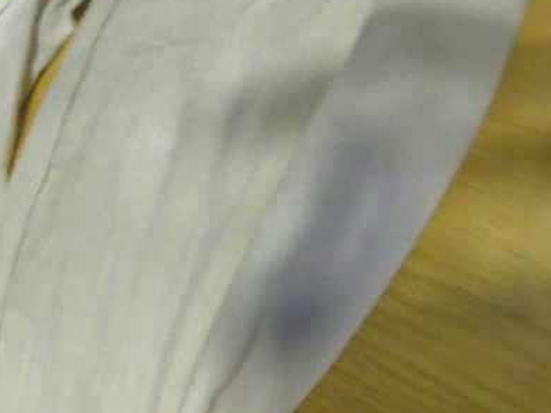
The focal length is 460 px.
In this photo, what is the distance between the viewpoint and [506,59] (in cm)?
12.1

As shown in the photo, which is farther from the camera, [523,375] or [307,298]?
[307,298]

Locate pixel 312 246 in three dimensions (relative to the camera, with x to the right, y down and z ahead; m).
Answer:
(0.011, 0.013, 0.131)

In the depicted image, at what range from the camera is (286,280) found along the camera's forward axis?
0.132m

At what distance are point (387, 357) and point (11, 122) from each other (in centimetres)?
23.6

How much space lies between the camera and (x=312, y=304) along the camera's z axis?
0.129 metres

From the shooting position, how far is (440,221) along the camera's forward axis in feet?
0.404

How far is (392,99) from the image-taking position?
0.131 metres

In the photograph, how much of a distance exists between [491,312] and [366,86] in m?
0.083

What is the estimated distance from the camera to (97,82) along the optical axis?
0.651 feet

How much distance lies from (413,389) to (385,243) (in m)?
0.048

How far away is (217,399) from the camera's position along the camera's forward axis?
0.429ft

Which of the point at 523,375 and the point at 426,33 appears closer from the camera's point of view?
the point at 523,375

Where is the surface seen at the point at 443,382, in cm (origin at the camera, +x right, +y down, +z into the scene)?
(4.9, 5.2, 11.1)

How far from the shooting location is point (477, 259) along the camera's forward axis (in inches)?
4.60

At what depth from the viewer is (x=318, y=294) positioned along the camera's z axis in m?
0.129

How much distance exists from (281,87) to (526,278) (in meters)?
0.103

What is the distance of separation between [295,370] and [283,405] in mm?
14

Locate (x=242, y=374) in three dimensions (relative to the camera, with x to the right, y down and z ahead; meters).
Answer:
(-0.009, 0.059, 0.131)

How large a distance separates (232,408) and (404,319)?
0.206 feet
